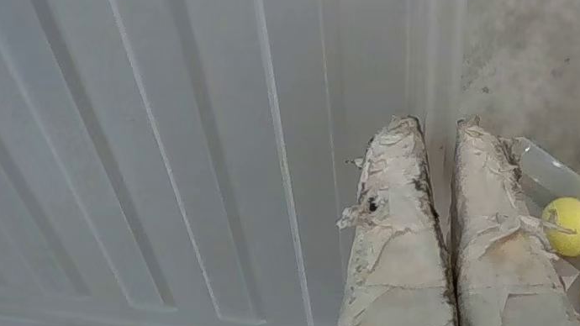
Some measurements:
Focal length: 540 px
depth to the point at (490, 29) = 696 mm
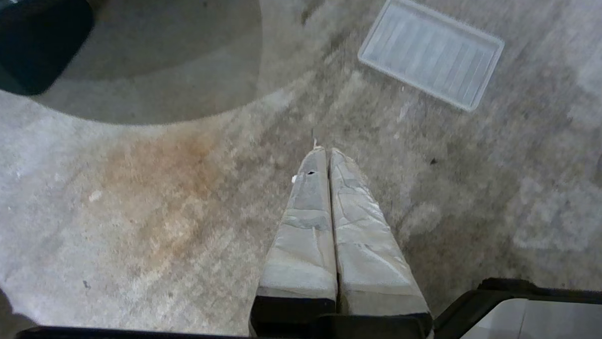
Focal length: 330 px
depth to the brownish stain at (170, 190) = 647 mm
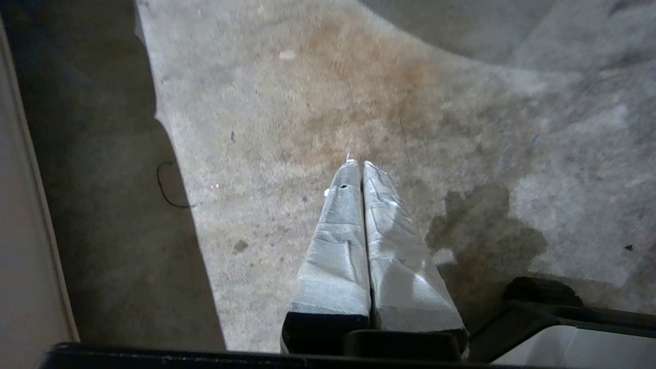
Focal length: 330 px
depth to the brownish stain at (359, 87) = 581 mm
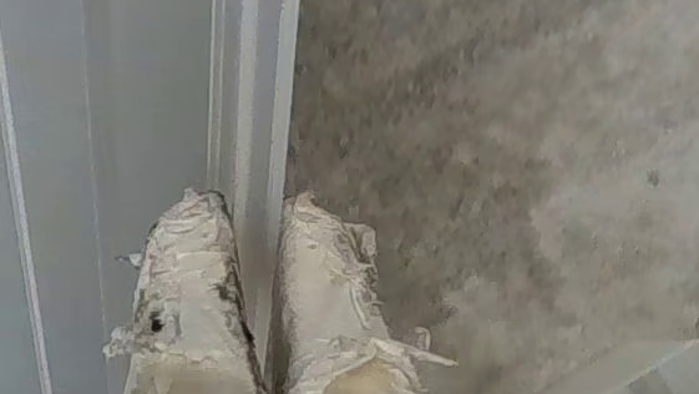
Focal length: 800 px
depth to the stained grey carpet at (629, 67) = 591 mm
